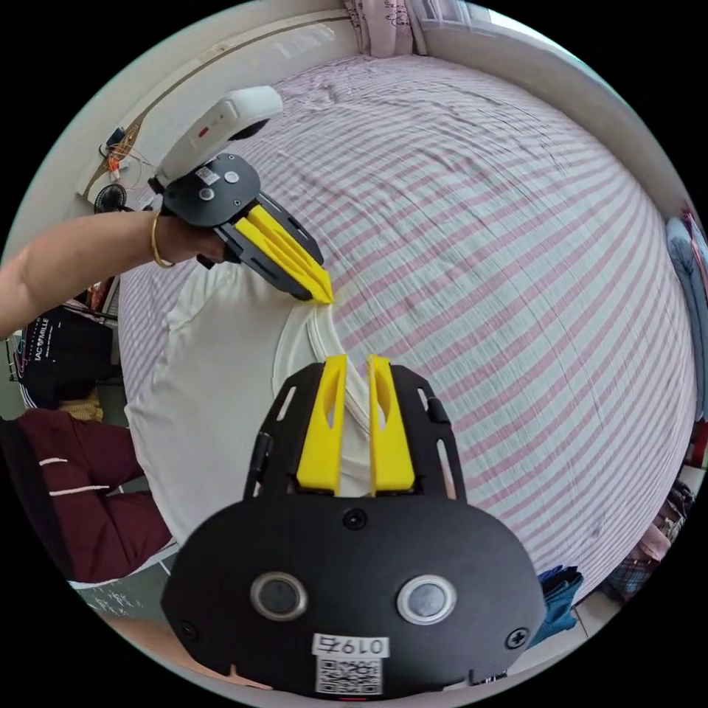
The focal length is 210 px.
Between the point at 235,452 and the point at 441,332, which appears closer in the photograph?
the point at 441,332

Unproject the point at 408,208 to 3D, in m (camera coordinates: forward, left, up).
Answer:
(0.236, -0.072, 0.209)

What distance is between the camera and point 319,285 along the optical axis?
0.701 feet

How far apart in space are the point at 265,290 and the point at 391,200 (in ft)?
0.742

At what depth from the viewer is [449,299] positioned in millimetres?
216

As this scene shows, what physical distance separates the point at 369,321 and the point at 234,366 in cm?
20.4

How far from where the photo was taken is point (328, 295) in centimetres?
22.9

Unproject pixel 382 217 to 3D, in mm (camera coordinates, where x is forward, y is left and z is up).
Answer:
(245, -35, 196)

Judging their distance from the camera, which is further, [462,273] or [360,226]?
[360,226]

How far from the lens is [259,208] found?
0.150 metres

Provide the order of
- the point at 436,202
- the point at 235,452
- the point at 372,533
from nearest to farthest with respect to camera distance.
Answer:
1. the point at 372,533
2. the point at 436,202
3. the point at 235,452

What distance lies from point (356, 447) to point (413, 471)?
17.0 centimetres

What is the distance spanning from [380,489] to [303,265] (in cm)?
19.8

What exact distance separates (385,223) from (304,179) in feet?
0.704

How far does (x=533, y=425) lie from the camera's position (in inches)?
7.14

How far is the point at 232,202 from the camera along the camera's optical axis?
129mm

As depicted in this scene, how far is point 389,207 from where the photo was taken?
24.4 centimetres

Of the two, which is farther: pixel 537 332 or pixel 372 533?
pixel 537 332

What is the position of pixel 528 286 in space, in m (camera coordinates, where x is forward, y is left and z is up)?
(0.193, -0.212, 0.089)

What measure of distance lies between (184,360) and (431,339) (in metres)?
0.415

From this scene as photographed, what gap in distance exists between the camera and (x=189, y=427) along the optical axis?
0.290 metres

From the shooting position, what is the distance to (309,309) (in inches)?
9.82

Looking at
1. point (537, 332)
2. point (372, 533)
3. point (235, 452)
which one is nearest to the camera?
point (372, 533)
